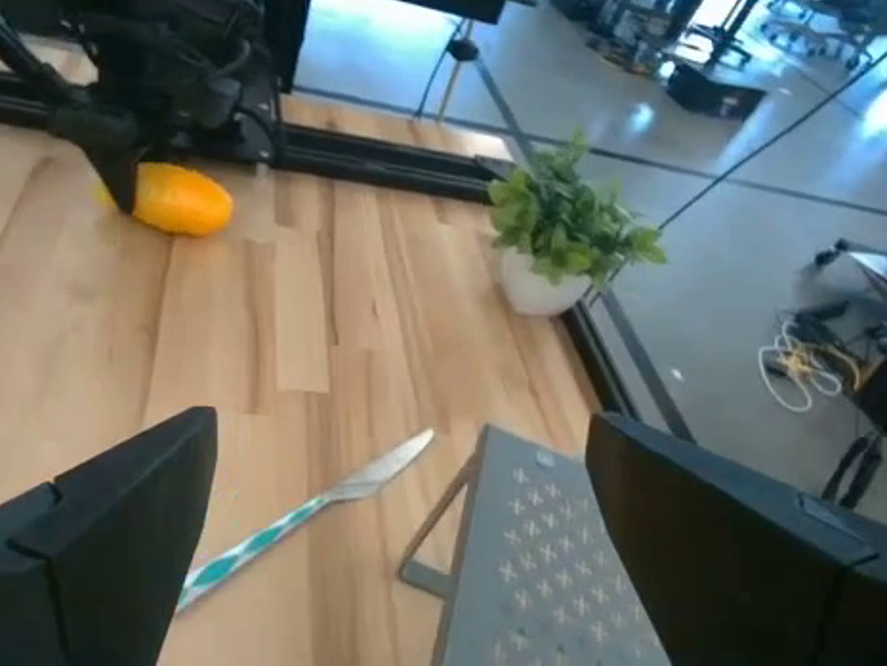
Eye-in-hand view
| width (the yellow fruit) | 5.8cm |
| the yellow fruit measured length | 8.5cm |
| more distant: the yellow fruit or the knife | The yellow fruit |
